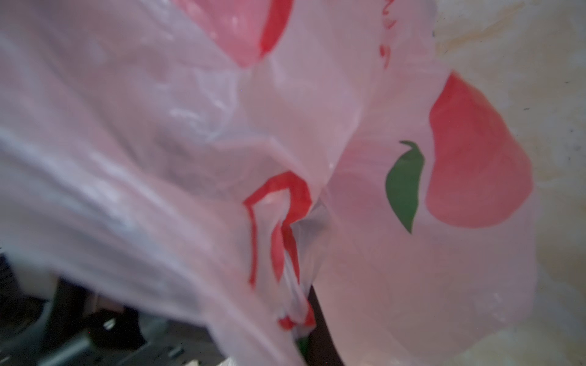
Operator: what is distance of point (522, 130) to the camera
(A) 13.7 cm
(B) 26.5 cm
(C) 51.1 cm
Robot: A
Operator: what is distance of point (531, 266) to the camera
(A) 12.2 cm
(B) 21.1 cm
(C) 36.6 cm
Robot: A
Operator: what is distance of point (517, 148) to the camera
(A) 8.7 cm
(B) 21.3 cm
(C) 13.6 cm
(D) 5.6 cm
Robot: C
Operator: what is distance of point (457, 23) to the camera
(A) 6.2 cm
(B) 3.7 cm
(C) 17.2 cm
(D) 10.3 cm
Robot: C
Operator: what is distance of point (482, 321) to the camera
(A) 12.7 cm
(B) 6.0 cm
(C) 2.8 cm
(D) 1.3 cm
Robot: A
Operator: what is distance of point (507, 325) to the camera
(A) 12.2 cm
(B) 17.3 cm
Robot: A
